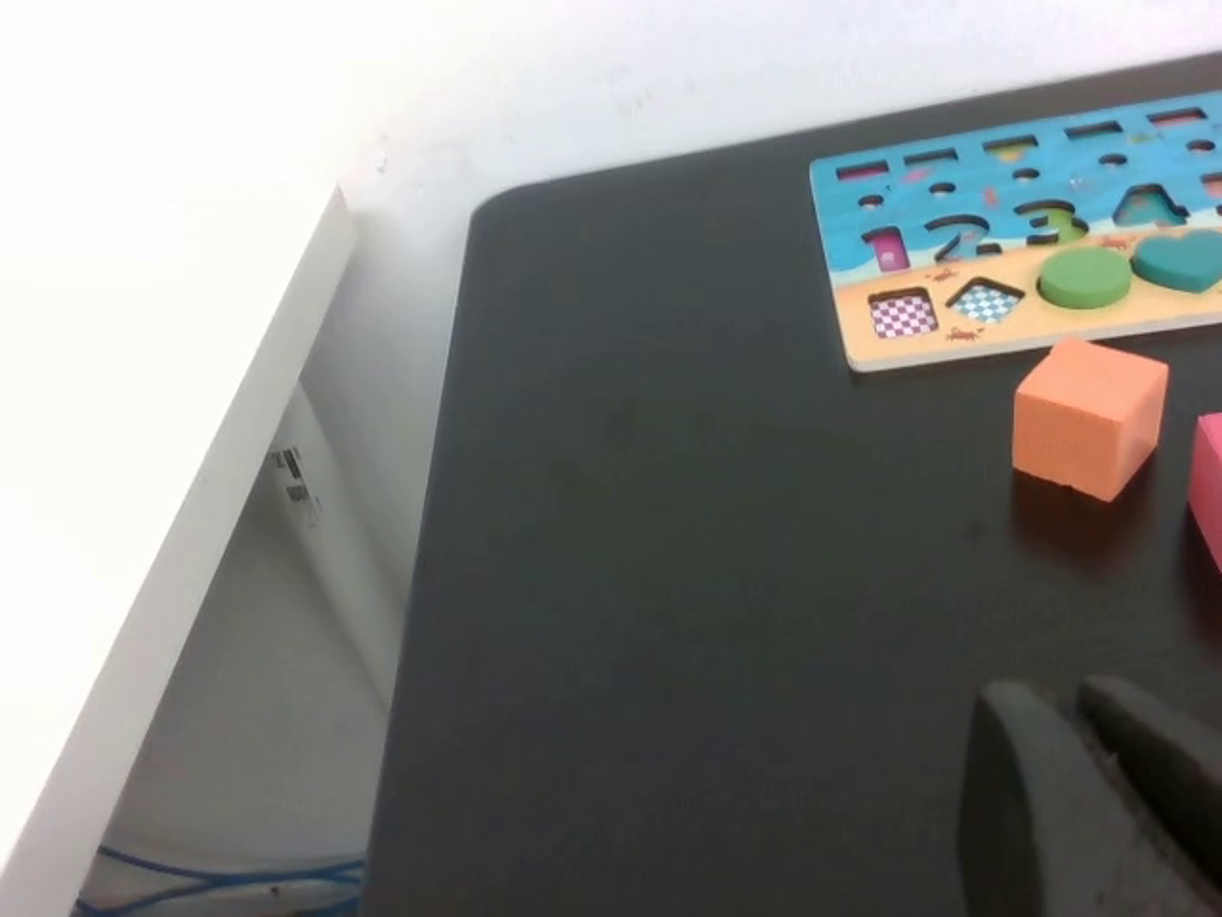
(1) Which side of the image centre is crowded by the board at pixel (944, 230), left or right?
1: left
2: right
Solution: 2
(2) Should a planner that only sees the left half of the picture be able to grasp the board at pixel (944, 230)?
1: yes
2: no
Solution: 2
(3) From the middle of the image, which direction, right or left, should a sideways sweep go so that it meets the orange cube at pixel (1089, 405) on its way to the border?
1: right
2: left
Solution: 1
